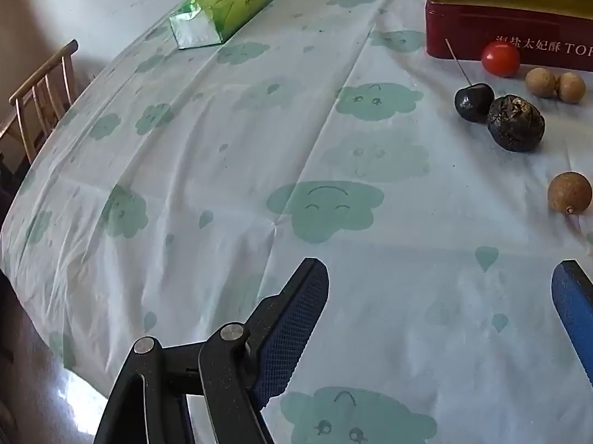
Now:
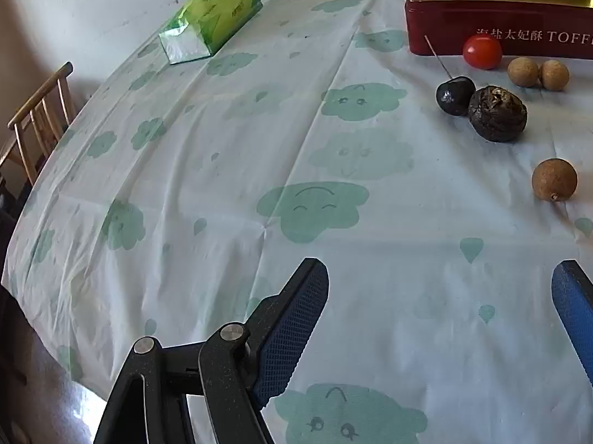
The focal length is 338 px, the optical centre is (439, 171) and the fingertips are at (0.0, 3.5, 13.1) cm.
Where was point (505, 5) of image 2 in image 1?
[522, 14]
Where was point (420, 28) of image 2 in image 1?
[438, 31]
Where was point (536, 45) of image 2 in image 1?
[553, 56]
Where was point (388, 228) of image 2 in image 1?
[402, 232]
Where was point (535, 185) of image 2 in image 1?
[551, 197]
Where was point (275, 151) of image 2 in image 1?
[287, 147]
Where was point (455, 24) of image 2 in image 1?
[471, 29]
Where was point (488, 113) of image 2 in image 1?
[508, 122]
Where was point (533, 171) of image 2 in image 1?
[549, 183]
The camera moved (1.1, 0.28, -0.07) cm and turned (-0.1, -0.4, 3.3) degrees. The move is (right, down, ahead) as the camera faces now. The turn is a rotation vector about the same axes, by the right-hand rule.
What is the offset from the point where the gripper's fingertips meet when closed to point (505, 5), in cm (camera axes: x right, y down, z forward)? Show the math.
Match in image 1: (522, 14)
Lens distortion: too large to triangulate
Estimated depth ≈ 24.5 cm
Right of the camera ≈ 5.3 cm
Down from the camera ≈ -13.3 cm
From the fingertips = (right, down, depth) - fingertips = (5.3, -13.3, 24.5) - (0.0, 3.5, 13.1) = (5.3, -16.8, 11.4) cm
Between the fingers? no
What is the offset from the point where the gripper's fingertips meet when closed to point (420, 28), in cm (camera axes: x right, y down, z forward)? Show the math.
Match in image 1: (438, 31)
Lens distortion: too large to triangulate
Estimated depth ≈ 26.2 cm
Right of the camera ≈ -1.6 cm
Down from the camera ≈ -11.8 cm
From the fingertips = (right, down, depth) - fingertips = (-1.6, -11.8, 26.2) - (0.0, 3.5, 13.1) = (-1.6, -15.3, 13.1) cm
Between the fingers? no
